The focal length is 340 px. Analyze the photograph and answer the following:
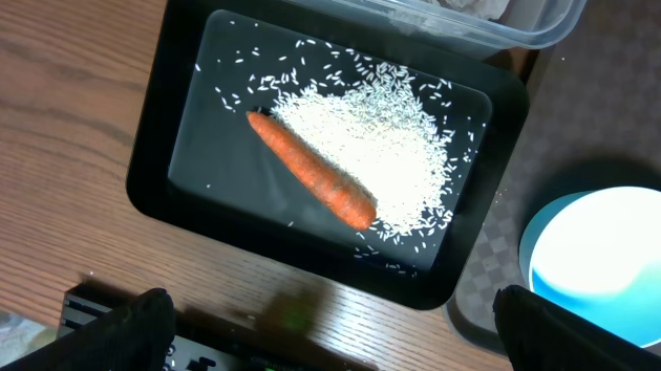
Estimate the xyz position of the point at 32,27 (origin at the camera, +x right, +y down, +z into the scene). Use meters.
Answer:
(-0.264, -0.140, 0.299)

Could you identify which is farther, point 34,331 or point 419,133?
point 34,331

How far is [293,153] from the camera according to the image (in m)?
0.272

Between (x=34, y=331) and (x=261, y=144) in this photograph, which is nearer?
(x=261, y=144)

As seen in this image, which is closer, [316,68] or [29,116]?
[316,68]

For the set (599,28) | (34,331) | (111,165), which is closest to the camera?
(599,28)

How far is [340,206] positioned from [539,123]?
17.1 centimetres

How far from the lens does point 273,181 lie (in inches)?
11.67

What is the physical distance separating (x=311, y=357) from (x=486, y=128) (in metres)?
0.256

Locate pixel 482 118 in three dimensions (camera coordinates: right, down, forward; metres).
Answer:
(0.122, -0.054, 0.273)

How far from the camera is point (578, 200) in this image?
23.1cm

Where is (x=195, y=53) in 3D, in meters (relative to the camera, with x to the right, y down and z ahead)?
(-0.114, -0.111, 0.286)

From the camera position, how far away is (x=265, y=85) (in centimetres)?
28.5

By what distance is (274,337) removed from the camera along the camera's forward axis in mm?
319

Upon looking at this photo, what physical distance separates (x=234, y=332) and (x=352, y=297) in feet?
0.388

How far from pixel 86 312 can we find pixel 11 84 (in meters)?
0.221

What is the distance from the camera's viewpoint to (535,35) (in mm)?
175

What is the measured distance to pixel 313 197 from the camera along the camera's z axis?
295 mm

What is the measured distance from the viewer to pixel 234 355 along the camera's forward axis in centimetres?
29.7

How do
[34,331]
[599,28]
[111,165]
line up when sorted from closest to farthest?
[599,28] → [111,165] → [34,331]

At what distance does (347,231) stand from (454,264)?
0.299ft

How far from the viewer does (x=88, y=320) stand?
1.044 feet

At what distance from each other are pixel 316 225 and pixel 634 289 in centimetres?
25.9
